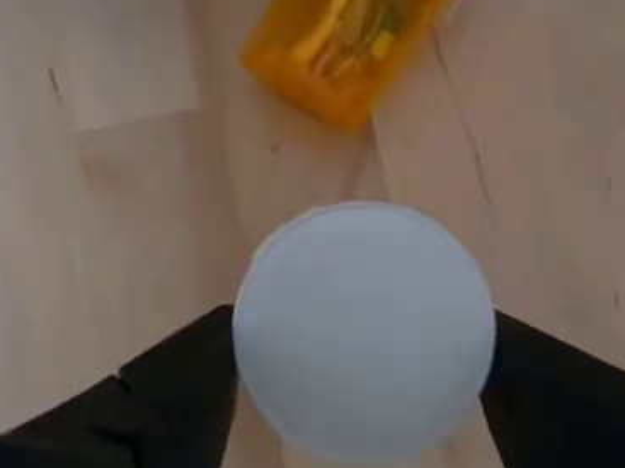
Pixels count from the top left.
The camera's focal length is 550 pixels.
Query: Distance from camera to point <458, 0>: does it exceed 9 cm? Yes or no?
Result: yes
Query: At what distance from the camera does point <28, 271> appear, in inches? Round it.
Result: 7 in
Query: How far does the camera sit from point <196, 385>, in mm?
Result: 78 mm
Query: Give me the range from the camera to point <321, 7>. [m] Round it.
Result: 0.17 m
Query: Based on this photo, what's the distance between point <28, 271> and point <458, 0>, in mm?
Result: 163 mm
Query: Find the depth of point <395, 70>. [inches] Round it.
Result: 7 in
